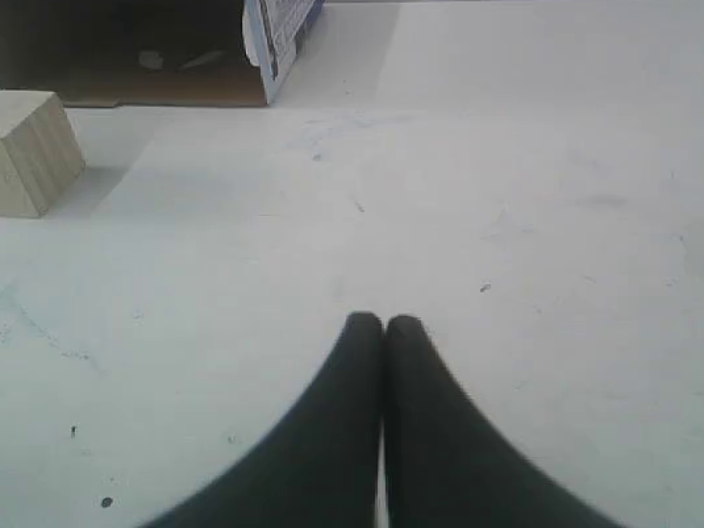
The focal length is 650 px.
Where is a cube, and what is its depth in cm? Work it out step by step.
Location: (15, 152)
Opposite edges: (24, 91), (24, 217)
Size in the image = 217 - 91 = 126 px
Actual size ≈ 8.4 cm
Depth = focal length * actual size / size in the image = 650 * 8.4 / 126 = 43.3 cm
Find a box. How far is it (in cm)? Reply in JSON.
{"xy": [136, 15], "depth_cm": 69.2}
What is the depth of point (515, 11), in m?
0.66
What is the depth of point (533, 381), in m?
0.30
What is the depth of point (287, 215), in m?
0.41
